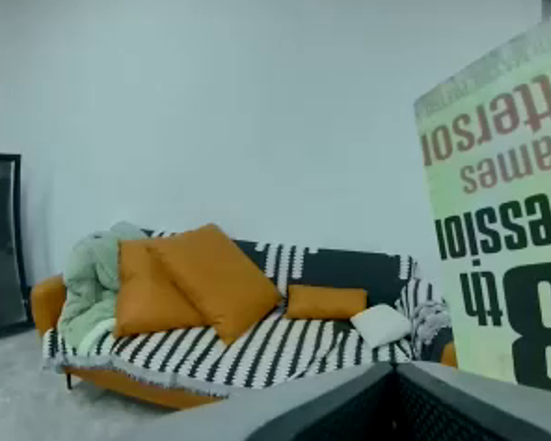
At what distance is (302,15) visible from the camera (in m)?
1.325

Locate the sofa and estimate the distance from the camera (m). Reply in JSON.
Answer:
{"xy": [246, 343], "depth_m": 1.086}

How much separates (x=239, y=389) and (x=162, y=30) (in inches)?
71.12

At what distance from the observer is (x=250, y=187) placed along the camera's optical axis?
1.478 m

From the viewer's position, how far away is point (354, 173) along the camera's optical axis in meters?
1.344

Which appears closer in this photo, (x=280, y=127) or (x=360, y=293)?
(x=360, y=293)

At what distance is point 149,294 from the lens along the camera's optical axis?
3.816ft

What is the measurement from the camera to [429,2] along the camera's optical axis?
3.734 feet

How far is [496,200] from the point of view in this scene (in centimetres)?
14.4

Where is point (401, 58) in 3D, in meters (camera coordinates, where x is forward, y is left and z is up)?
(1.218, -0.569, 0.840)

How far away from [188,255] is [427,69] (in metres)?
1.424

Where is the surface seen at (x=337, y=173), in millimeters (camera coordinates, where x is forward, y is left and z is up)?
(1364, -294, 232)

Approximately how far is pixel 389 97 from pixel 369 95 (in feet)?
0.340

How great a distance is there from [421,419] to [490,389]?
0.083 feet

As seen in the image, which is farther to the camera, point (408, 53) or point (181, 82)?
point (181, 82)

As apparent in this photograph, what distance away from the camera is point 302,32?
52.51 inches

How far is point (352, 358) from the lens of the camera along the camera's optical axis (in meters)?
0.940
